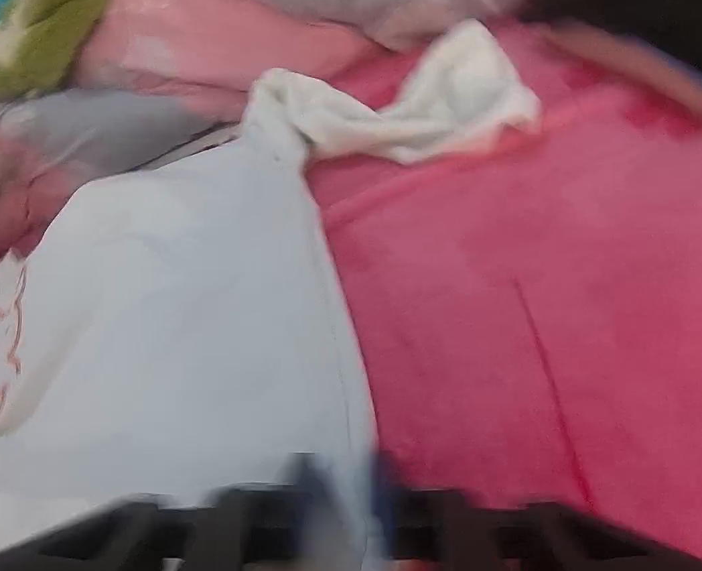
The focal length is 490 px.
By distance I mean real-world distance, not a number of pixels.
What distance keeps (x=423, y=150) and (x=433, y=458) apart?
212 millimetres

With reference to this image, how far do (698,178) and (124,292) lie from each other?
347 mm

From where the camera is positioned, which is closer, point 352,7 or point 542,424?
point 542,424

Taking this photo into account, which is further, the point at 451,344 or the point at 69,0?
the point at 69,0

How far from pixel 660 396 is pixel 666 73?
24.5 cm

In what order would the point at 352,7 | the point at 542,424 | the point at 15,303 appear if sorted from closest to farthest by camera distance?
1. the point at 542,424
2. the point at 15,303
3. the point at 352,7

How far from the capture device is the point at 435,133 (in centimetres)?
31.3

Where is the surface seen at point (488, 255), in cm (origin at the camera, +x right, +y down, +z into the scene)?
(6.5, -1.5, 23.1)

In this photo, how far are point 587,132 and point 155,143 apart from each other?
0.410 meters

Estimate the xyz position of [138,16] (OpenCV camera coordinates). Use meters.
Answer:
(-0.205, -0.272, 0.414)

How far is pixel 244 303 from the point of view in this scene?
243 mm

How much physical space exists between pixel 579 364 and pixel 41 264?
38.4 centimetres

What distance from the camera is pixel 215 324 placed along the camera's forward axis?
0.786 ft

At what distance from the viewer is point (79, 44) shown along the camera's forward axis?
16.63 inches

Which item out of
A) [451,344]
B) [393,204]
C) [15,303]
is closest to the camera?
[451,344]

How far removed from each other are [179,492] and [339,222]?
18.0 centimetres

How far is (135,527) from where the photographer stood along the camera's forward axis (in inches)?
2.83

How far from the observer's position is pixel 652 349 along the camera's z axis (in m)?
0.164

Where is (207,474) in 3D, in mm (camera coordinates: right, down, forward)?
(-50, 64, 159)

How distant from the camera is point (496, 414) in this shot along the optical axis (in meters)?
0.167

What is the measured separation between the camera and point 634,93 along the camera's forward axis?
1.049 feet

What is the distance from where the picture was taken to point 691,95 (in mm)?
255

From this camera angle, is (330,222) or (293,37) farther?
(293,37)
